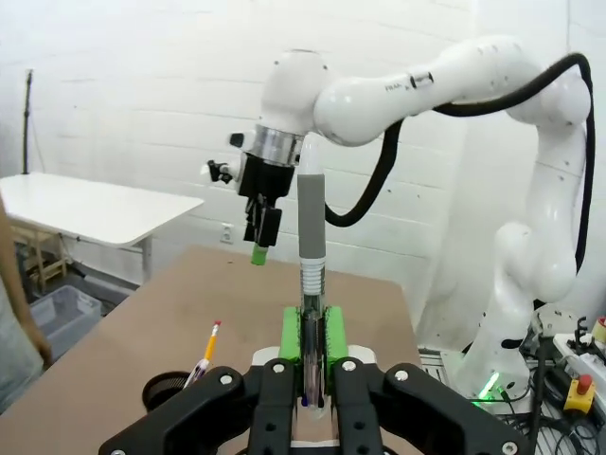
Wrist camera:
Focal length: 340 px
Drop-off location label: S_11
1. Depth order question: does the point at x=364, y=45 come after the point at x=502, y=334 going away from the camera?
yes
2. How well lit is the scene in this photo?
Brightly and evenly lit
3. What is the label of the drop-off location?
The drop-off location is labelled S_11.
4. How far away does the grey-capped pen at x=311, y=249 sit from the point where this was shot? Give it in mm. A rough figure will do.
120
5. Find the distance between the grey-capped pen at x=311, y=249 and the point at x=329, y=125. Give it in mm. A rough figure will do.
352
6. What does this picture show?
A gripper with green-padded fingers holds a grey-capped marker or pen upright above a brown tabletop, with a white robot arm in front of a white wall behind it.
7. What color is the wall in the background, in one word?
White
